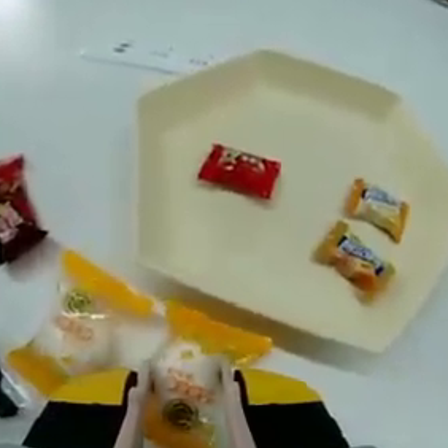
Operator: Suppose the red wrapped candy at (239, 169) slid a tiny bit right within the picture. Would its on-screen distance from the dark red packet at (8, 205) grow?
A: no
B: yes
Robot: B
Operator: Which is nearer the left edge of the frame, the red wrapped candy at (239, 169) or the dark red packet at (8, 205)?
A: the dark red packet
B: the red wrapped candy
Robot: A
